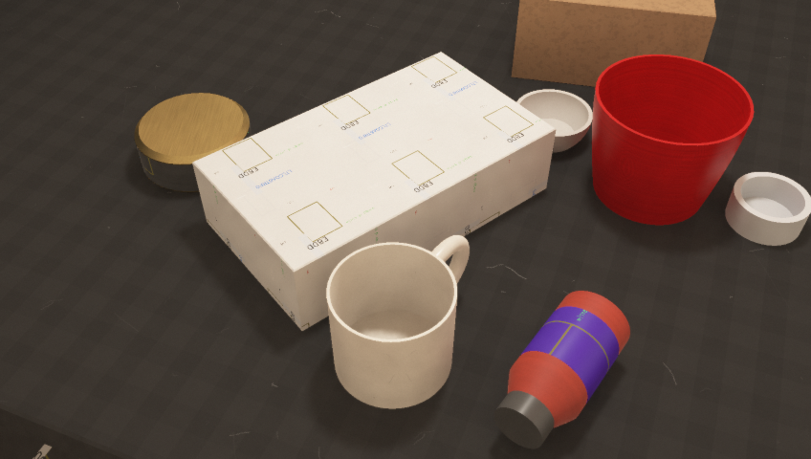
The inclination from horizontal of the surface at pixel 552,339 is 23°.
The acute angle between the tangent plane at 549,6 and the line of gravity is 0°.
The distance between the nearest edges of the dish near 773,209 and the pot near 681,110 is 12 millimetres.
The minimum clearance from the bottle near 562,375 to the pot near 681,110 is 108 millimetres.
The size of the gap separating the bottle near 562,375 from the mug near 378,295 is 35 millimetres.
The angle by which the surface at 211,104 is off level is 0°.
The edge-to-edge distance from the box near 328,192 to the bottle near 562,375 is 96 millimetres.
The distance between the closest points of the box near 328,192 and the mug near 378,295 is 15 millimetres.
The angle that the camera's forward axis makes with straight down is 45°.
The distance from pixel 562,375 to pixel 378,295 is 128 millimetres.
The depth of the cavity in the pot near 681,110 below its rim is 76 millimetres.
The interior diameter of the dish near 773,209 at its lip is 43 millimetres.
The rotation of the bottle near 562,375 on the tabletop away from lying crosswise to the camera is 54°.
